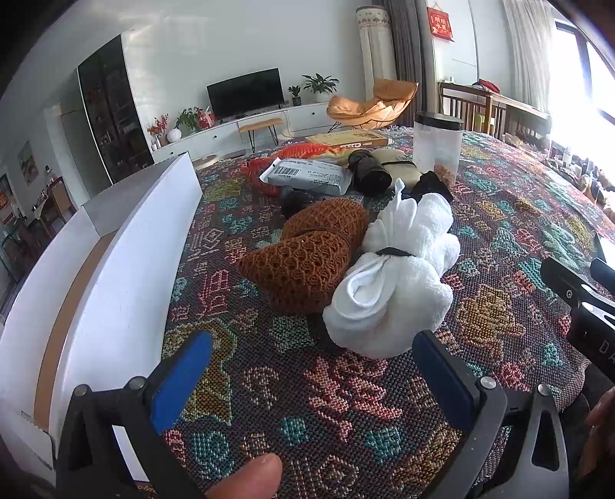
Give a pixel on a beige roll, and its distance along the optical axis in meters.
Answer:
[396,163], 0.346 meters

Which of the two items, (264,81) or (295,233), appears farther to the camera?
(264,81)

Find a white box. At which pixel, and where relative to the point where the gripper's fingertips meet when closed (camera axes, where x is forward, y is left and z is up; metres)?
(127,250), offset (0.041, 0.170, 0.048)

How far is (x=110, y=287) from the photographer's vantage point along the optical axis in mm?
138

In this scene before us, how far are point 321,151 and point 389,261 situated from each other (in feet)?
0.974

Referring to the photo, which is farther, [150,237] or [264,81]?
[264,81]

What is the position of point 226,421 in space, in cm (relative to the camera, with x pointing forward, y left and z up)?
(14.3, 6.3, -11.9)

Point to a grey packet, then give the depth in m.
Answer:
(307, 177), 0.324 m

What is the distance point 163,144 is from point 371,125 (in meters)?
2.515

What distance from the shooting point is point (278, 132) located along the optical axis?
2499 millimetres

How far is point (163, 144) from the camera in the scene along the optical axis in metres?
2.339

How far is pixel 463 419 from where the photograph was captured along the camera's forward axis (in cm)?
5.4

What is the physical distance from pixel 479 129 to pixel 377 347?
2488 millimetres

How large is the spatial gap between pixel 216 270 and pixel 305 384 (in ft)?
0.575

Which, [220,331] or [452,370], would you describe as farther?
[220,331]

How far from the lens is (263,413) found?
147mm

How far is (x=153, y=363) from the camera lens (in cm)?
16.9

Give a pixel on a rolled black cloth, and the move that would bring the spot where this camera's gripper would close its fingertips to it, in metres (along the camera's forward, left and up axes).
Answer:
(368, 169), offset (0.171, -0.080, 0.166)

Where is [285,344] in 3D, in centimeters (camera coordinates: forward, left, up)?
(18.8, 2.1, -6.6)

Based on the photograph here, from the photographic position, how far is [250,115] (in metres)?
2.409

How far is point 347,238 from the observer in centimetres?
18.8
